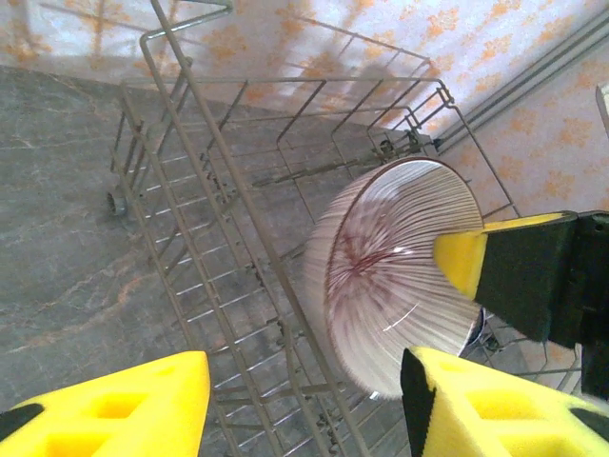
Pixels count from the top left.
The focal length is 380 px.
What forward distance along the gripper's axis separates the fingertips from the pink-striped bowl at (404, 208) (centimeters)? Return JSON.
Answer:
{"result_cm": 11.8}
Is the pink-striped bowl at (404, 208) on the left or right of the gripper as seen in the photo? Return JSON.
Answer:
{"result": "right"}
